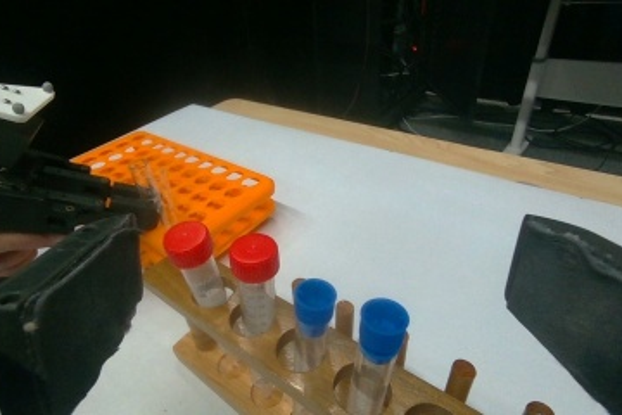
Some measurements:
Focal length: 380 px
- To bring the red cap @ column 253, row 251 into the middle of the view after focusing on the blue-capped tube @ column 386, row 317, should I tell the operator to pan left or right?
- left
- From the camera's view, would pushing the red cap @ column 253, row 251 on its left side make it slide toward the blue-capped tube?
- yes
